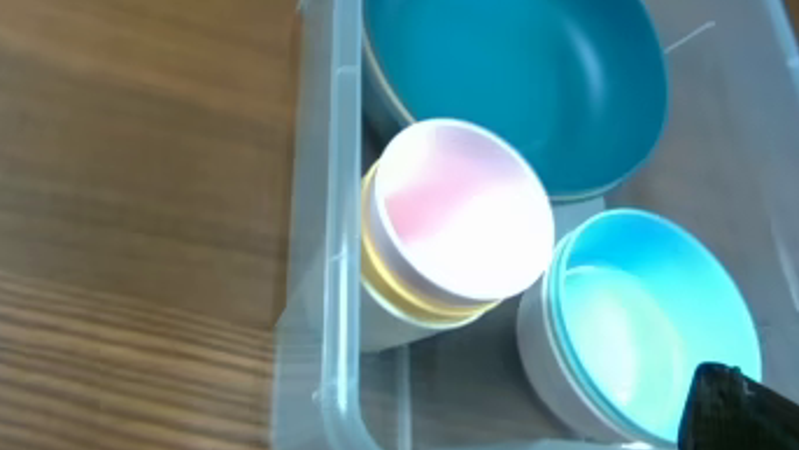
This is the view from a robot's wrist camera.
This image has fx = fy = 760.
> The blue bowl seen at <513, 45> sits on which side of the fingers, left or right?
Right
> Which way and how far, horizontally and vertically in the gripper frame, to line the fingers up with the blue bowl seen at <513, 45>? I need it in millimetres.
Right: 121 millimetres, down: 95 millimetres
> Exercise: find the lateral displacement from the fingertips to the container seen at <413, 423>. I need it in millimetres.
Right: 43 millimetres
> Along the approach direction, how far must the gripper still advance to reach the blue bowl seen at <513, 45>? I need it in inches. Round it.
16 inches
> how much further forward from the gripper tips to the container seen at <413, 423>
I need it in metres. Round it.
0.21 metres
